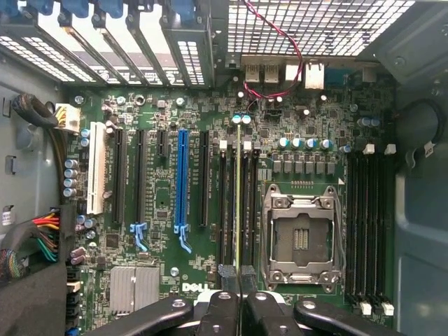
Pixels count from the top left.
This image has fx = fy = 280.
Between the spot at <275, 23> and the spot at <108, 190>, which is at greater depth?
spot at <108, 190>
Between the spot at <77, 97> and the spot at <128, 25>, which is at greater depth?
spot at <77, 97>
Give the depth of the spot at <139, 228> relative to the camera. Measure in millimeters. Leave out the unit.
254
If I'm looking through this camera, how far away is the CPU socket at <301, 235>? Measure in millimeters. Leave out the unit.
264
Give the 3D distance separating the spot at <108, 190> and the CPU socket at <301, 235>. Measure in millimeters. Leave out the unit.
192
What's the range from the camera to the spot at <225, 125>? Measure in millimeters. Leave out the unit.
270
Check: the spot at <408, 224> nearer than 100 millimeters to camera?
Nope
